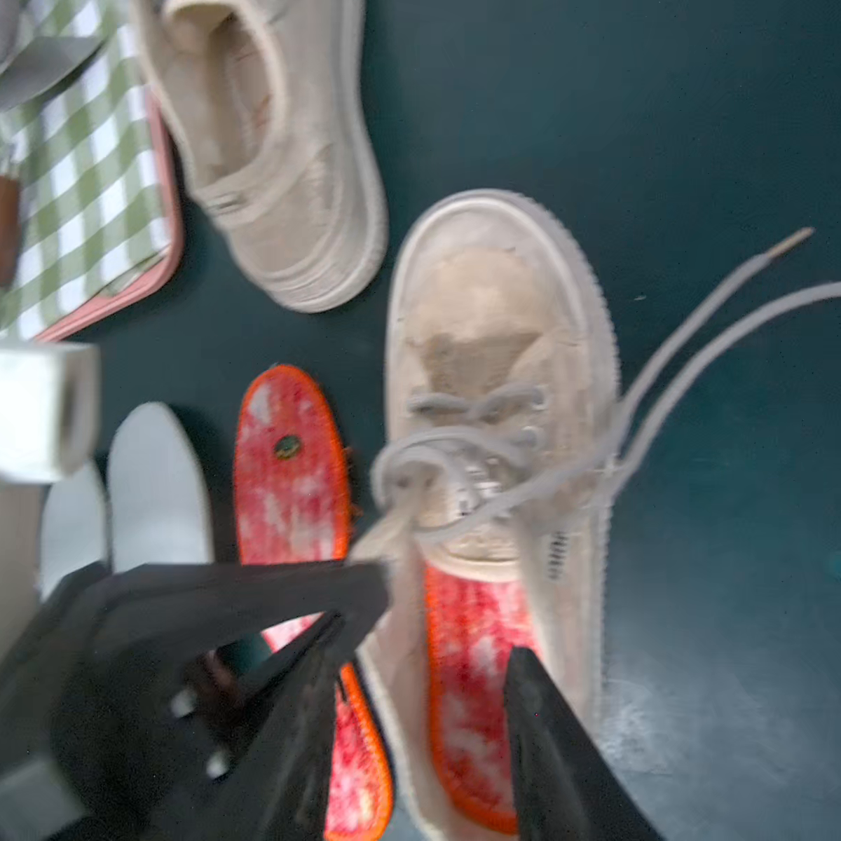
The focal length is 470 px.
In image coordinates where y increases downward, which object has the smaller y value: the orange-edged red-and-white insole located at (292, 486) or the shoe located at (502, 345)?
The shoe.

Dragging a cursor across the photo from the left edge to the right edge, which would it pass first, the orange-edged red-and-white insole located at (292, 486) or the shoe located at (502, 345)?
The orange-edged red-and-white insole.

A sideways reach starts at the orange-edged red-and-white insole located at (292, 486) and ends at the shoe located at (502, 345). Which image direction is that, left or right?
Right.

If the photo is rotated 90 degrees clockwise, which ends up farther right: the orange-edged red-and-white insole located at (292, 486) or the shoe located at (502, 345)?
The shoe.

